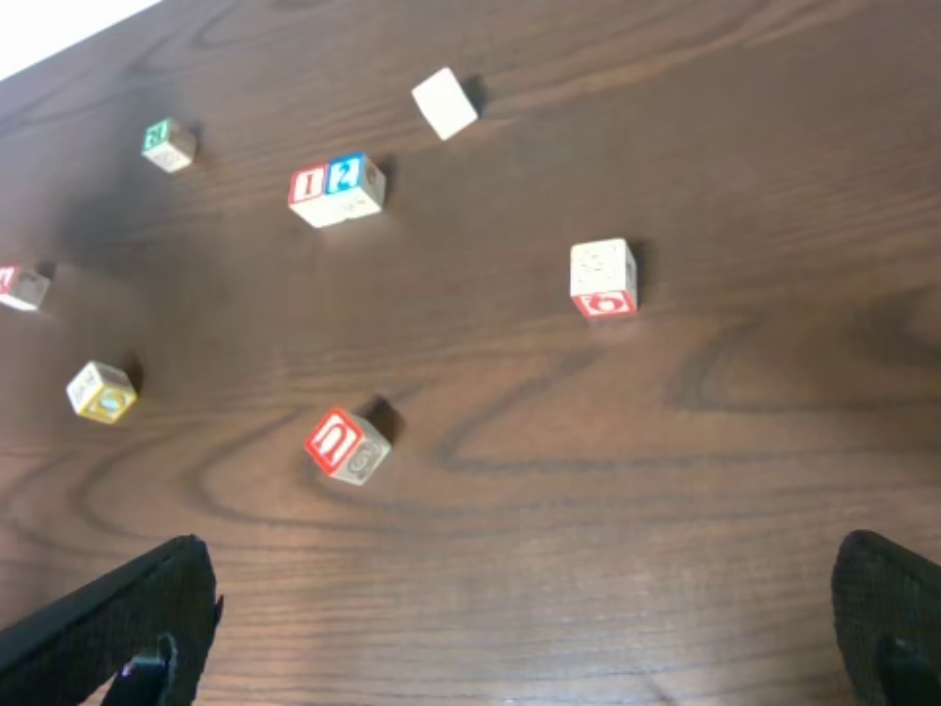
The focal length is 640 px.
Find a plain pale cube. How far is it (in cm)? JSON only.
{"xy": [447, 108], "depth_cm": 43.8}
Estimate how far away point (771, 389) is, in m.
0.307
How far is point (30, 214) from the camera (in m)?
0.637
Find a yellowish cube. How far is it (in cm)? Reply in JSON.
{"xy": [99, 391], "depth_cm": 45.6}
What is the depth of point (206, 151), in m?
0.558
